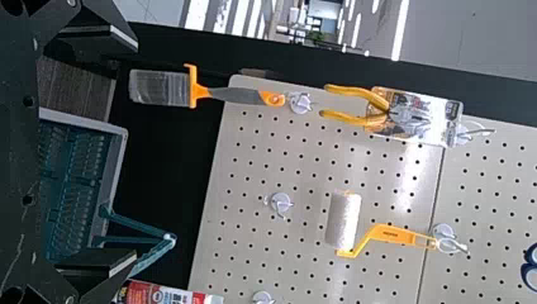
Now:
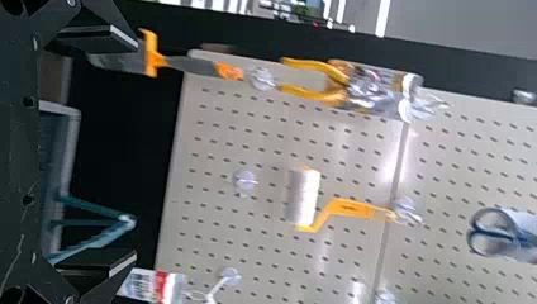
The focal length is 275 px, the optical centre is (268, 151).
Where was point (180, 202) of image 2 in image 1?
[215, 222]
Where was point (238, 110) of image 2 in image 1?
[276, 133]
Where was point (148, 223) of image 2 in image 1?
[182, 242]
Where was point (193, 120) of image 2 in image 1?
[231, 142]
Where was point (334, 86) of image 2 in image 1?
[376, 112]
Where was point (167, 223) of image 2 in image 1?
[202, 243]
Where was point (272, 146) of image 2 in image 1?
[309, 169]
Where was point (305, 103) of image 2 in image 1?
[343, 127]
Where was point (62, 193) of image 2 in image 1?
[109, 209]
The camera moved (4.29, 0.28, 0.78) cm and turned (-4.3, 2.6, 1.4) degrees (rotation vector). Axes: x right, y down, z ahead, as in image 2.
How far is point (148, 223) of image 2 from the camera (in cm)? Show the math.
Same point in image 1: (182, 242)
Lens distortion: small
Corrected for the turn = (182, 242) rotated by (4.3, -2.6, -1.4) degrees = (172, 223)
Disparity in x = 172 − 148 = 24 px
Pixels from centre = 172 − 268 = -96 px
Depth = (focal length × move right − pixels from centre × move ahead) ÷ disparity = (275 × 4.29 − (-96) × 0.78) ÷ 24 = (1179.75 − (-74.88)) ÷ 24 = 1254.63 ÷ 24 = 52.3 cm
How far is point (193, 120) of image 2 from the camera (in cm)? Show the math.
Same point in image 1: (231, 142)
Lens distortion: small
Corrected for the turn = (231, 142) rotated by (4.3, -2.6, -1.4) degrees = (218, 122)
Disparity in x = 218 − 193 = 25 px
Pixels from centre = 218 − 268 = -50 px
Depth = (focal length × move right − pixels from centre × move ahead) ÷ disparity = (275 × 4.29 − (-50) × 0.78) ÷ 25 = (1179.75 − (-39)) ÷ 25 = 1218.75 ÷ 25 = 48.8 cm
